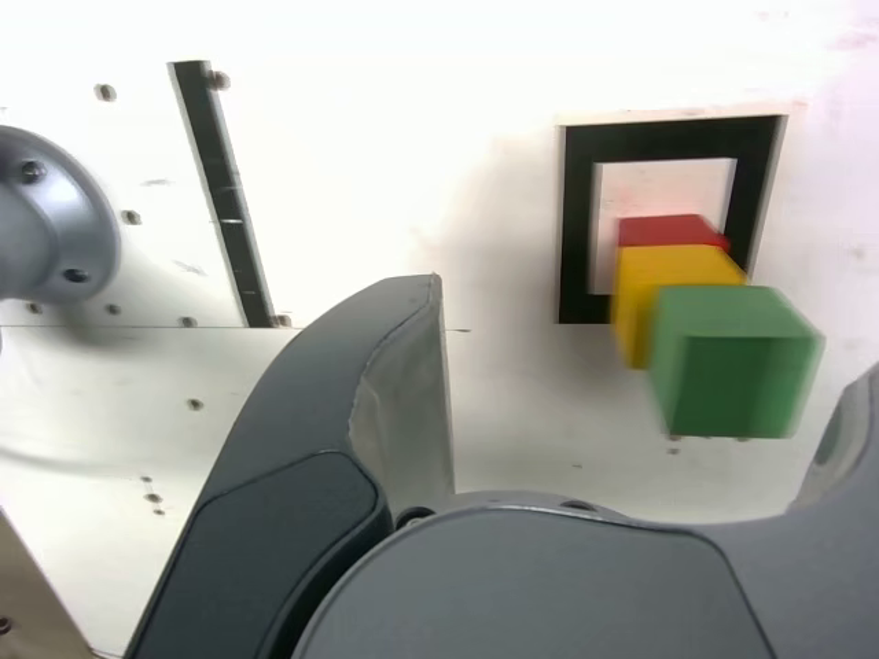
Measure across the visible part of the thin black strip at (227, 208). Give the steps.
Real size ≈ 14.9 cm
Endpoints: (188, 62), (259, 327)
Size in pixels = sqrt((259 - 188)^2 + (327 - 62)^2) = 274 px
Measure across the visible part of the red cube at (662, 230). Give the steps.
Real size ≈ 4.5 cm
Endpoints: (617, 229), (717, 232)
Size in pixels = sqrt((717 - 617)^2 + (232 - 229)^2) = 100 px
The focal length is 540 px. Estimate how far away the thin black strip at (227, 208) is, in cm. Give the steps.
Distance from the camera = focal length * real size / size in pixels = 540 * 14.9 / 274 = 29.4 cm
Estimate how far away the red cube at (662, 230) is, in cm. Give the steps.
Distance from the camera = focal length * real size / size in pixels = 540 * 4.5 / 100 = 24.3 cm
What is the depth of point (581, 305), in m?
0.297
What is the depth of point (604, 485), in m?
0.359
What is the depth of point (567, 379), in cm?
32.2
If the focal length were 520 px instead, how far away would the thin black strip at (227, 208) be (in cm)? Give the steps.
Distance from the camera = focal length * real size / size in pixels = 520 * 14.9 / 274 = 28.3 cm
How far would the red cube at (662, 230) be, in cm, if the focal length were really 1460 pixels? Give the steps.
Distance from the camera = focal length * real size / size in pixels = 1460 * 4.5 / 100 = 65.7 cm
